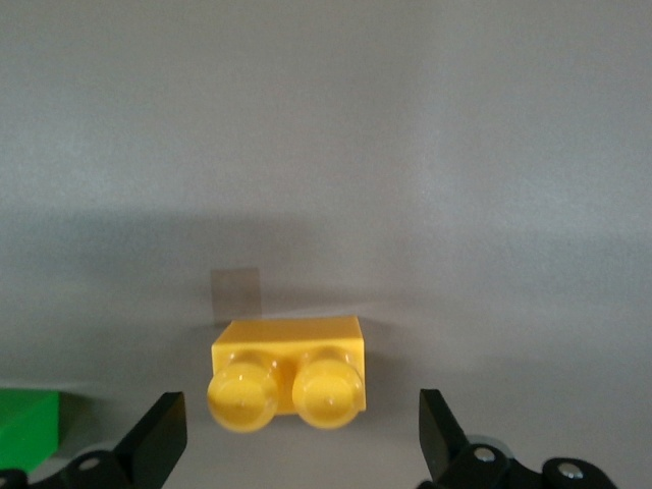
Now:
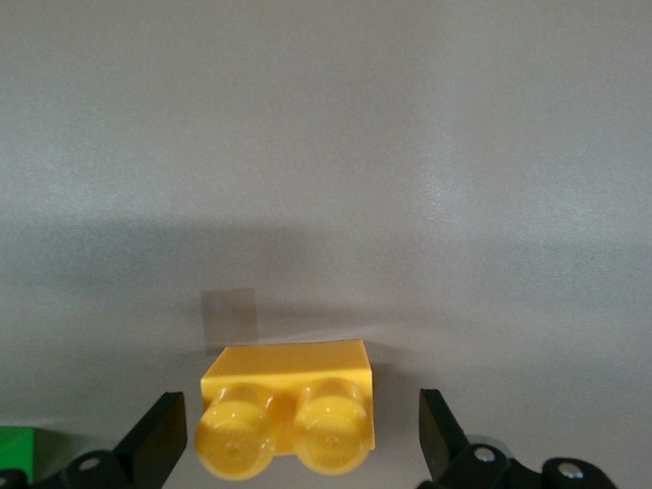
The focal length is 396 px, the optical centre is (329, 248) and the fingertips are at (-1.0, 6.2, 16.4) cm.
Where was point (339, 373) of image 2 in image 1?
[335, 342]
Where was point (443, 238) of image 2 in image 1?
[431, 224]
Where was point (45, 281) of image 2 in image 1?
[69, 259]
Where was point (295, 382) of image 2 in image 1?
[295, 349]
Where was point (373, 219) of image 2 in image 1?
[368, 206]
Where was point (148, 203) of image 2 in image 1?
[162, 188]
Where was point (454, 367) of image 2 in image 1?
[442, 343]
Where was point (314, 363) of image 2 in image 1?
[312, 334]
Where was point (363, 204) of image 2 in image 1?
[358, 192]
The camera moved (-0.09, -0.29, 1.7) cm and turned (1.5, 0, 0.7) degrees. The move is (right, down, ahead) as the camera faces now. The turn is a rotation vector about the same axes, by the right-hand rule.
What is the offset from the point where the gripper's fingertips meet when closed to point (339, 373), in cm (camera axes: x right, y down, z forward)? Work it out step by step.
Match in image 1: (335, 342)
Lens distortion: small
With the camera's turn undone = (335, 342) rotated by (-1.5, 0, -0.7) degrees = (336, 353)
Shift in y = 353 - 373 = -20 px
Pixels from centre = 353 - 248 = 105 px
Depth = (focal length * move down - pixels from centre * move ahead) / shift = (396 * (-0.29) - 105 * 1.7) / (-20) = (-114.84 - 178.5) / (-20) = -293.34 / (-20) = 14.7 cm
Right of the camera = (x - centre x) * depth / focal length = (339 - 329) * 14.7 / 396 = 0.4 cm
Down from the camera = (y - centre y) * depth / focal length = (373 - 248) * 14.7 / 396 = 4.6 cm
From the fingertips = (right, down, depth) - fingertips = (0.4, 4.6, 14.7) - (-1.0, 6.2, 16.4) = (1.4, -1.6, -1.7) cm
Would closing now pinch that exact spot? maybe
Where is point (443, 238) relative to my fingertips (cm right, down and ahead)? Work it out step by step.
Match in image 1: (431, 224)
Lens distortion: small
With the camera's turn undone = (431, 224) rotated by (-1.5, 0, -0.7) degrees = (431, 233)
Shift in x = 431 - 443 = -12 px
Pixels from centre = 431 - 329 = 102 px
Depth = (focal length * move right - pixels from centre * move ahead) / shift = (396 * (-0.09) - 102 * 1.7) / (-12) = (-35.64 - 173.4) / (-12) = -209.04 / (-12) = 17.4 cm
Right of the camera = (x - centre x) * depth / focal length = (443 - 329) * 17.4 / 396 = 5.0 cm
Down from the camera = (y - centre y) * depth / focal length = (238 - 248) * 17.4 / 396 = -0.4 cm
From the fingertips = (right, down, depth) - fingertips = (5.0, -0.4, 17.4) - (-1.0, 6.2, 16.4) = (6.0, -6.6, 1.0) cm
Would closing now pinch that exact spot? no
